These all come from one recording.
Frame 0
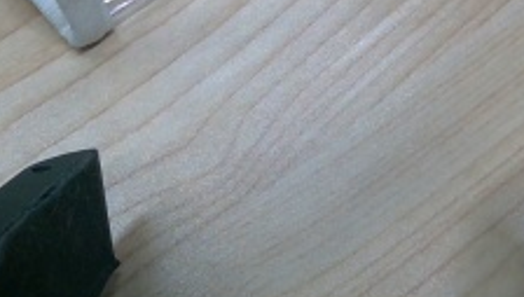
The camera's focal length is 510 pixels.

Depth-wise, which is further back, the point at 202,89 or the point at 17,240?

The point at 202,89.

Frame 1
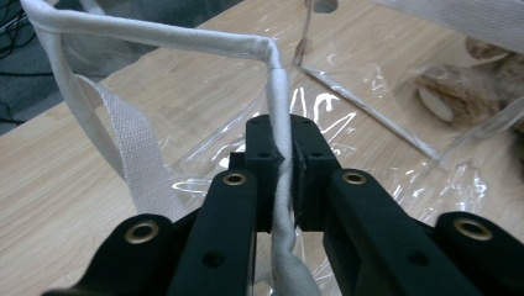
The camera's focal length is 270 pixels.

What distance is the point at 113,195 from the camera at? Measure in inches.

About 11.1 inches.

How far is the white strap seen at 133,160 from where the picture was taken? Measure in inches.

About 5.8 inches.

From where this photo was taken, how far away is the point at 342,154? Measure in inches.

About 11.8 inches.

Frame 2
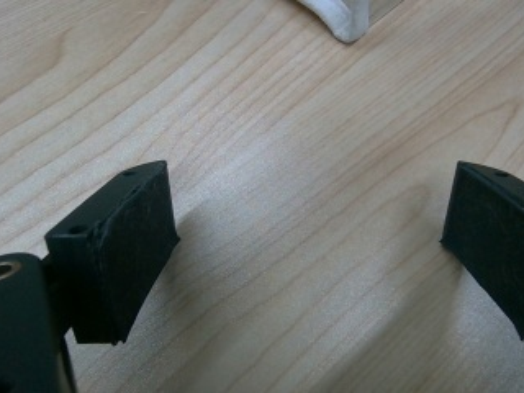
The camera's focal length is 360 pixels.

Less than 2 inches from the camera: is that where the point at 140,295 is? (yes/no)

No.

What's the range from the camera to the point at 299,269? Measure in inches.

About 3.9 inches.

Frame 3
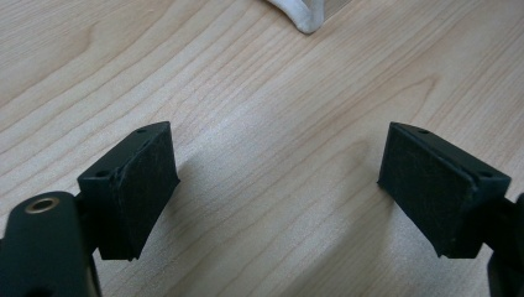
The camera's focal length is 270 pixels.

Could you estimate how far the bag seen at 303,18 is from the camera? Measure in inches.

About 5.2 inches.

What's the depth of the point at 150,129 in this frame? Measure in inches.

About 3.5 inches.

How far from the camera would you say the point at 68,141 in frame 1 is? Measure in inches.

About 12.3 inches.

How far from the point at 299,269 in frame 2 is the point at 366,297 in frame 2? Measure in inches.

About 0.8 inches.

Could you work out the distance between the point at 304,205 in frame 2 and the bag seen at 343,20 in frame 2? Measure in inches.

About 2.9 inches.

